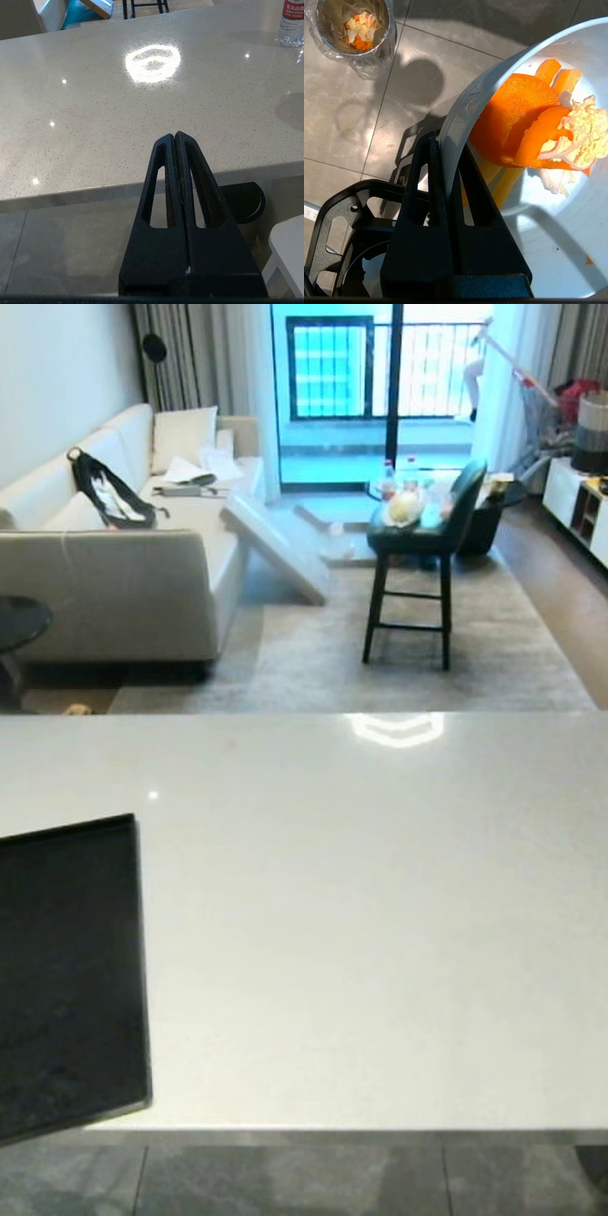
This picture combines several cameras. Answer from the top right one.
**Question:** Let me know the depth of the bin near (354, 38).
a. 19 inches
b. 5 inches
c. 36 inches
d. 10 inches
**Answer:** c.

**Question:** Camera-to-point (371, 87) range?
a. 40 inches
b. 82 inches
**Answer:** a.

**Question:** Point (531, 26) is how far from the camera?
a. 14 inches
b. 24 inches
c. 43 inches
d. 8 inches
**Answer:** c.

**Question:** How far away from the viewer does point (325, 127) sit?
a. 40 inches
b. 85 inches
c. 181 inches
**Answer:** a.

**Question:** What is the distance between the camera and point (373, 30)?
a. 36 inches
b. 51 inches
**Answer:** a.

**Question:** i need the depth for point (413, 35)
a. 39 inches
b. 21 inches
**Answer:** a.

**Question:** What distance is point (376, 137) from the camera at?
a. 20 inches
b. 91 inches
c. 42 inches
**Answer:** c.

